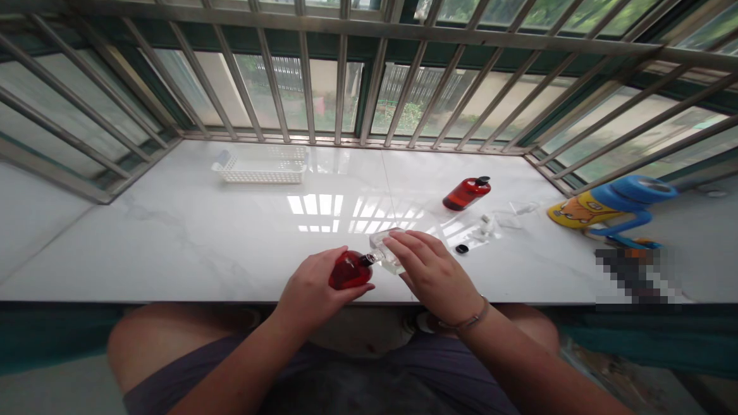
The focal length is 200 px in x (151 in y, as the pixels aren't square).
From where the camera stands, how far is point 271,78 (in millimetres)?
487

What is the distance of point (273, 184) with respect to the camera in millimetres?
582

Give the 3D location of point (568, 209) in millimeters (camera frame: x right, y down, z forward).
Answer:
(556, 4, 622)

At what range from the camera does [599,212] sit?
0.575 m

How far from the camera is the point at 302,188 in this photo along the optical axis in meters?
0.598

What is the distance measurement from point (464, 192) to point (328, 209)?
2.929ft

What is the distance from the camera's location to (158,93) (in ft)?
1.706

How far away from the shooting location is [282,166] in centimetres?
68.2

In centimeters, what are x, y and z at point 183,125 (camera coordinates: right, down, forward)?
(-70.9, -41.3, 64.0)

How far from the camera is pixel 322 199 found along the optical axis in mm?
1166

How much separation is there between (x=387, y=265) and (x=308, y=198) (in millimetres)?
912

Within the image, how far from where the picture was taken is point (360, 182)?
0.647 meters

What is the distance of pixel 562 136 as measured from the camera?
2.707 feet

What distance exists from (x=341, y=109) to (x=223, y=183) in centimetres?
48.7

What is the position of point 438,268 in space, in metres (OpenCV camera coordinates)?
(0.088, 0.105, 0.277)
